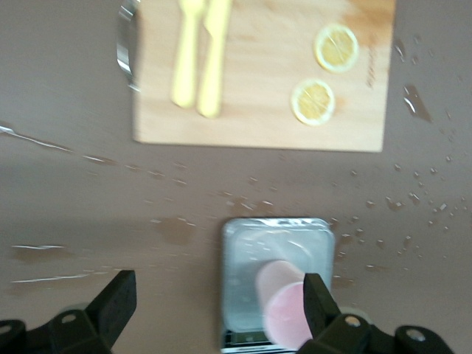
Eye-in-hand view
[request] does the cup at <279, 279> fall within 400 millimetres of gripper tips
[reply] yep
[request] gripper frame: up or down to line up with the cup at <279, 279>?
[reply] down
